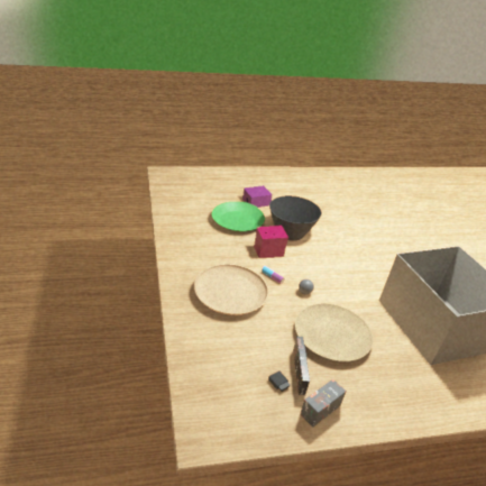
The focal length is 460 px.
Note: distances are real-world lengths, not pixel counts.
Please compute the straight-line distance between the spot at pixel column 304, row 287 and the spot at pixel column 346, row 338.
Around 16.0cm.
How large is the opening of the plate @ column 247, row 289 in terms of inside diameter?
Around 17.7cm.
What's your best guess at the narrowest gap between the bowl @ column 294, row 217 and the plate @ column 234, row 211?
Around 2.7cm.
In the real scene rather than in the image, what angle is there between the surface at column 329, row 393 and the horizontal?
Around 1 degree.
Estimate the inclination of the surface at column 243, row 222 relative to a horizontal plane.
Around 0 degrees.
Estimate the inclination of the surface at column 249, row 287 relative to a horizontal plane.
Around 1 degree.
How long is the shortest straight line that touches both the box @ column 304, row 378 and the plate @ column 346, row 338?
Around 0.8cm.
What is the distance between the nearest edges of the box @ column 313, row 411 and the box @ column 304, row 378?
Around 2.3cm.
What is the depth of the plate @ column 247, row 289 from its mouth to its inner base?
Around 1.7cm.
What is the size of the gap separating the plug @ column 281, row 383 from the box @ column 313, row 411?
Around 5.4cm.
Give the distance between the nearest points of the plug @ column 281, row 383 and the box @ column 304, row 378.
Around 1.7cm.
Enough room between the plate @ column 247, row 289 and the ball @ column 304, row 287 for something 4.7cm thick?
Yes.
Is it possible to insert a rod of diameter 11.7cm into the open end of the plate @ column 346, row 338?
Yes.
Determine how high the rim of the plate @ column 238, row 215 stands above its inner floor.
Around 1.9cm.
